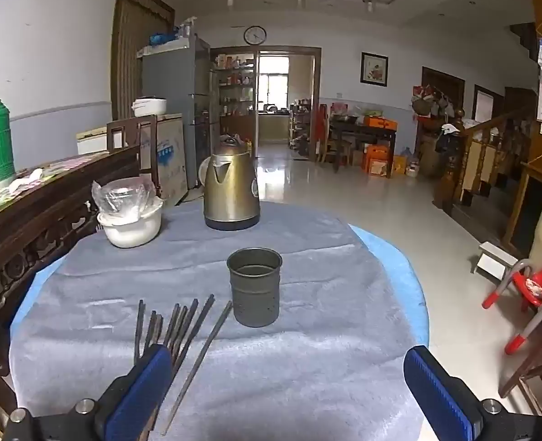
<question>distance camera the surface at (456, 197)
(Unit: meters) No need to be exact. Number only.</question>
<answer>2.7</answer>
<question>Say the depth of the surface at (172, 210). (Unit: meters) No need to be exact. Number only.</question>
<answer>0.9</answer>
<question>Can you tell how far the surface at (492, 131) is from the camera? (Unit: meters) No need to be exact. Number only.</question>
<answer>2.4</answer>
